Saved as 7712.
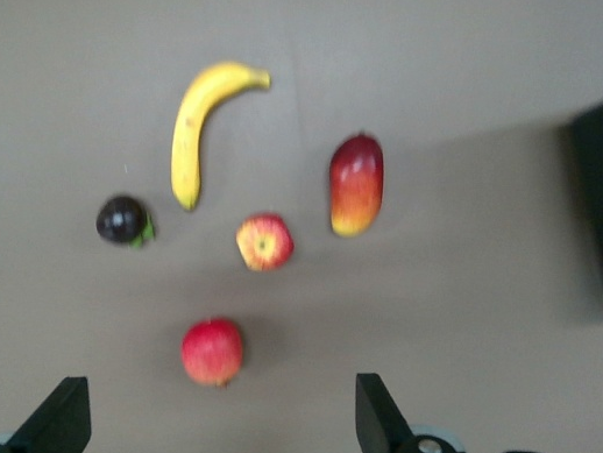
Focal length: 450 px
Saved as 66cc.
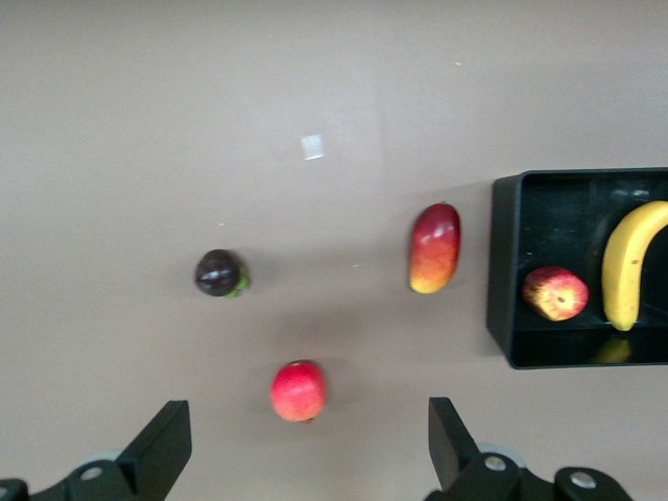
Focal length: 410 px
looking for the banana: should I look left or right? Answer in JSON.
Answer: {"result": "right"}
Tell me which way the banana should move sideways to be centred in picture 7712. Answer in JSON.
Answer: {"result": "right"}
